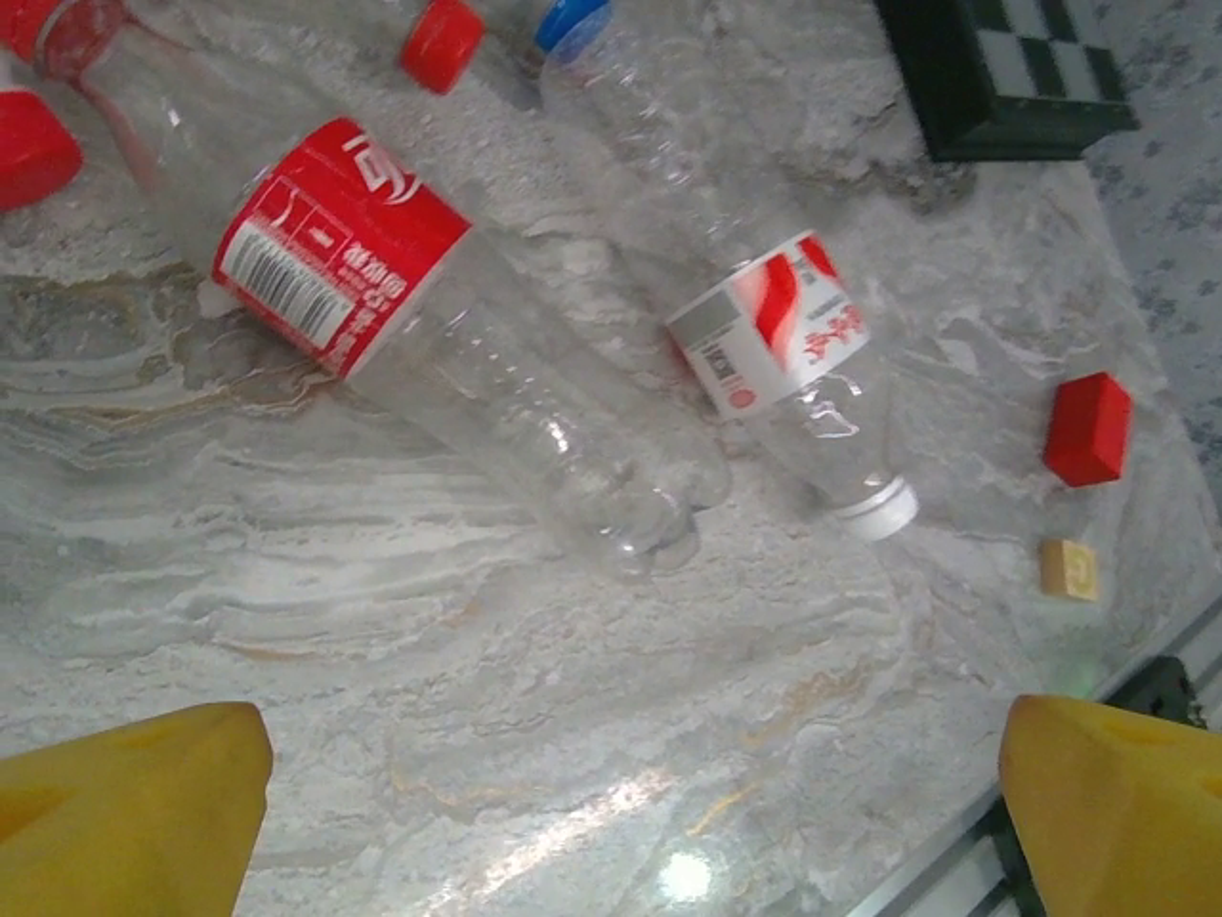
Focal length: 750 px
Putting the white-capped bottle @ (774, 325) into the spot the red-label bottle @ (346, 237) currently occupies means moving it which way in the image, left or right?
left
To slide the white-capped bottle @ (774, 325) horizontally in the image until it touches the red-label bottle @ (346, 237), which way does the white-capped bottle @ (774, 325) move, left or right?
left
